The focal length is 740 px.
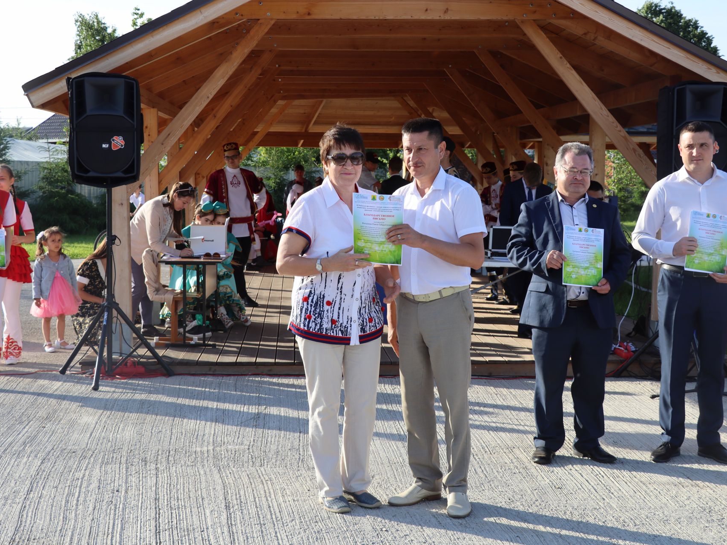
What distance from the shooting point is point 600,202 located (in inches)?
157

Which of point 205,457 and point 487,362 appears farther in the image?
point 487,362

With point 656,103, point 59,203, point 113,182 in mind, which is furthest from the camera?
point 59,203

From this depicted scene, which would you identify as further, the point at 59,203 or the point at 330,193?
the point at 59,203

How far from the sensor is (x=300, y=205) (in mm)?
3195

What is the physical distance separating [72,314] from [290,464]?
376 cm

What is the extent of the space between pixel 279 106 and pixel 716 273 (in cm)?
1239

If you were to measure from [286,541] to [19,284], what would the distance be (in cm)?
411

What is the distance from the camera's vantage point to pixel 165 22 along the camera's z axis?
19.3 feet

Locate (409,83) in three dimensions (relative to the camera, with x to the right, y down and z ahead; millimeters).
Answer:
(773, -3217, 12569)

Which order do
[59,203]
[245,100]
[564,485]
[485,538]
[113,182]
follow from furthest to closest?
[59,203]
[245,100]
[113,182]
[564,485]
[485,538]

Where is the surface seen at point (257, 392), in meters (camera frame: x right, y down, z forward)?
(-0.78, 0.89, 5.44)

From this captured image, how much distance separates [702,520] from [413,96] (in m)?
11.3

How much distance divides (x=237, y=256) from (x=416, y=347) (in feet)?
18.2

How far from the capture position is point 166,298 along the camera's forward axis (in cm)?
696

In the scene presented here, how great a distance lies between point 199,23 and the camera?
5.98 meters

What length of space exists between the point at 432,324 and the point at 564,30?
484 centimetres

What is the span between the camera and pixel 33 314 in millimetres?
6701

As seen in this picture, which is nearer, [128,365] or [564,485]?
[564,485]

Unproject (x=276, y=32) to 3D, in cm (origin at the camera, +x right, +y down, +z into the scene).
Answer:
(-93, -256, 785)

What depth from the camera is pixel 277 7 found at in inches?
249

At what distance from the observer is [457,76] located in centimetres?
1064

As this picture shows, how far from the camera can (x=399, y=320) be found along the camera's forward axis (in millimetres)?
3406
